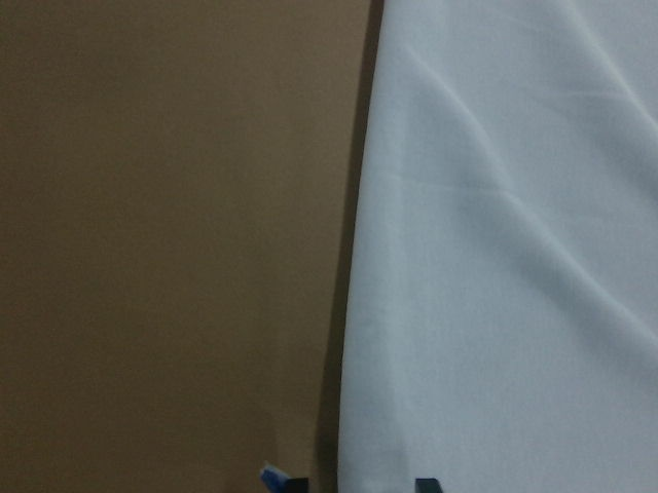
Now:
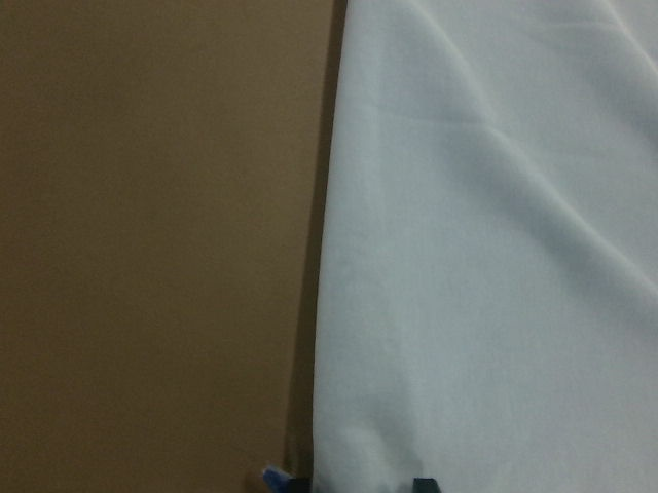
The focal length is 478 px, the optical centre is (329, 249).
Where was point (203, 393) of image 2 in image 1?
[239, 444]
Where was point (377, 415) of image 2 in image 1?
[399, 466]
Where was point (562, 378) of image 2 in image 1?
[572, 429]
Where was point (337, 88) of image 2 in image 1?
[364, 158]
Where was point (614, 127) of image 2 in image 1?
[622, 190]
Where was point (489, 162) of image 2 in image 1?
[504, 225]
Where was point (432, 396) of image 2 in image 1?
[449, 447]
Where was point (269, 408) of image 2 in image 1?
[299, 458]
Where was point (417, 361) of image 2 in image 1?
[436, 413]
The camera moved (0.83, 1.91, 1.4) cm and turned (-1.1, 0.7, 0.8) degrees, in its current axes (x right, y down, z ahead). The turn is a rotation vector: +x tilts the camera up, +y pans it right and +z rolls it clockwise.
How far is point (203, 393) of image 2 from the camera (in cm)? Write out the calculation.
Match in image 1: (239, 444)
Lens distortion: small
With the camera's turn undone = (239, 444) rotated by (1.1, -0.7, -0.8) degrees = (236, 435)
Disparity in y = 435 - 393 = 42 px
Pixels from centre = 435 - 249 = 186 px
Depth = (focal length * move down - pixels from centre * move ahead) / disparity = (478 * 1.91 - 186 * 1.4) / 42 = (912.98 - 260.4) / 42 = 652.58 / 42 = 15.5 cm
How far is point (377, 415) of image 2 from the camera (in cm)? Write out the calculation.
Match in image 1: (399, 466)
Lens distortion: small
With the camera's turn undone = (399, 466) rotated by (1.1, -0.7, -0.8) degrees = (395, 454)
Disparity in y = 454 - 415 = 39 px
Pixels from centre = 454 - 249 = 205 px
Depth = (focal length * move down - pixels from centre * move ahead) / disparity = (478 * 1.91 - 205 * 1.4) / 39 = (912.98 - 287) / 39 = 625.98 / 39 = 16.1 cm
